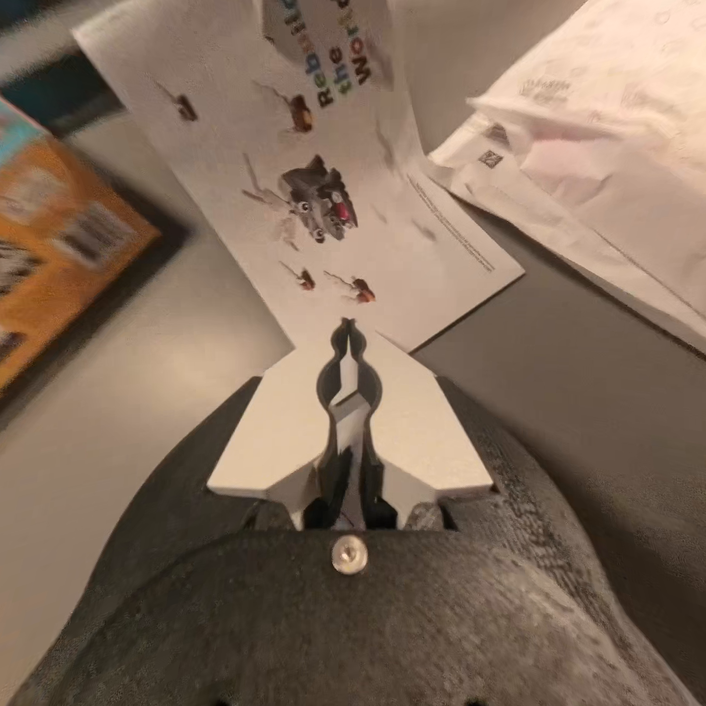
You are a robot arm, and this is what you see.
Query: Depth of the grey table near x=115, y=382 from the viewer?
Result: 0.17 m.
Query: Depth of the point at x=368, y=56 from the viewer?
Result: 0.15 m.
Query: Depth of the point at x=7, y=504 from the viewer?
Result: 0.16 m.
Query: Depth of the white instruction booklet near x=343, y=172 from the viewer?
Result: 0.17 m.
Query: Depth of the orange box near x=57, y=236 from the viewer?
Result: 0.16 m.
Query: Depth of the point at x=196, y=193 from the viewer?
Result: 0.15 m.
